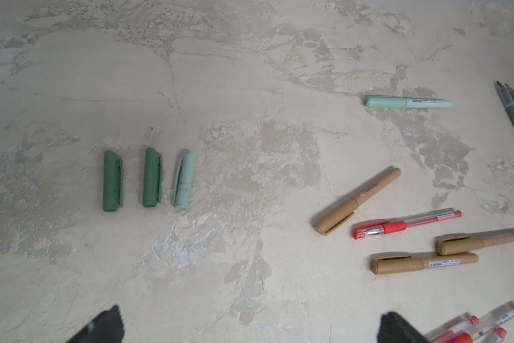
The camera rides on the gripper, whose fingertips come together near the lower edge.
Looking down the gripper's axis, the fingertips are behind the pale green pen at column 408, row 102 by thirty-one centimetres.
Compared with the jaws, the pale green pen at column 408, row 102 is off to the right.
